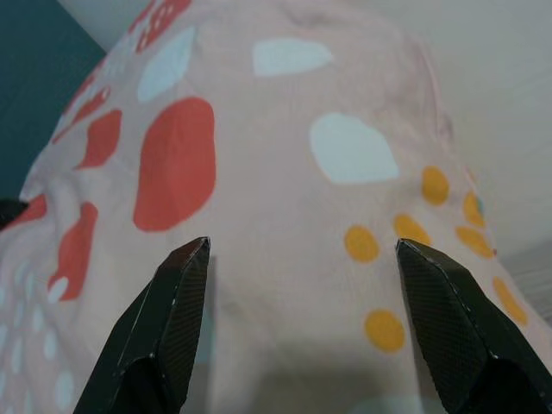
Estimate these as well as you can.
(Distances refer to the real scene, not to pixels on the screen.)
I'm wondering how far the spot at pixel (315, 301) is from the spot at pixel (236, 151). About 3.0 in.
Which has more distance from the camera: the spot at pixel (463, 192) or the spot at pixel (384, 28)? The spot at pixel (384, 28).
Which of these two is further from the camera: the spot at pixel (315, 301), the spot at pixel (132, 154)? The spot at pixel (132, 154).
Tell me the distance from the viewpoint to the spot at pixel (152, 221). About 6.0 in.
